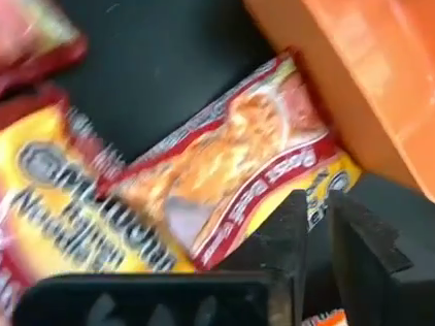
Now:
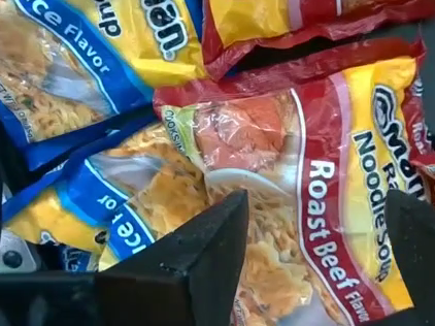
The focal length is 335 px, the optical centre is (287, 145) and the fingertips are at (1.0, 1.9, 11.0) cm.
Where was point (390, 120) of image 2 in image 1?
[62, 164]
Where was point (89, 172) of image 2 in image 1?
out of view
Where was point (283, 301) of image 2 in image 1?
out of view
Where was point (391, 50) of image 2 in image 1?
[26, 108]
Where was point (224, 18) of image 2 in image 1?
out of view
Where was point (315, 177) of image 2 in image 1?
out of view
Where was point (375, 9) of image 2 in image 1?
out of view
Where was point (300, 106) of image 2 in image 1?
out of view
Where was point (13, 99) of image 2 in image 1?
out of view
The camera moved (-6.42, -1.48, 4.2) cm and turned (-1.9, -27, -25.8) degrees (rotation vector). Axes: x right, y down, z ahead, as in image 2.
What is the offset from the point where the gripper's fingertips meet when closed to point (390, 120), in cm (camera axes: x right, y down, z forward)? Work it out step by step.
Same point in image 1: (62, 164)
Lens distortion: small
Corrected for the turn = (62, 164) rotated by (1.9, 27, 25.8) degrees = (256, 99)
Parallax in x = 256 - 390 = -134 px
Pixels from centre = 256 - 287 = -31 px
Depth = (focal length * move right - pixels from centre * move ahead) / parallax = (335 * (-6.42) - (-31) * 4.2) / (-134) = (-2150.7 - (-130.2)) / (-134) = -2020.5 / (-134) = 15.1 cm
Right of the camera = (x - centre x) * depth / focal length = (390 - 287) * 15.1 / 335 = 4.6 cm
Down from the camera = (y - centre y) * depth / focal length = (120 - 145) * 15.1 / 335 = -1.1 cm
From the fingertips = (right, down, depth) - fingertips = (4.6, -1.1, 15.1) - (1.0, 1.9, 11.0) = (3.6, -3.0, 4.1) cm
Would the fingertips close on that exact spot? no
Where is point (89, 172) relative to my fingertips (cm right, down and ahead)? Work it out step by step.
Same point in image 1: out of view, so can't triangulate
Depth by eye ≈ 15.1 cm
Right of the camera = (x - centre x) * depth / focal length = (89 - 287) * 15.1 / 335 = -8.9 cm
Down from the camera = (y - centre y) * depth / focal length = (172 - 145) * 15.1 / 335 = 1.2 cm
From the fingertips = (right, down, depth) - fingertips = (-8.9, 1.2, 15.1) - (1.0, 1.9, 11.0) = (-9.9, -0.7, 4.1) cm
Would the fingertips close on that exact spot? no
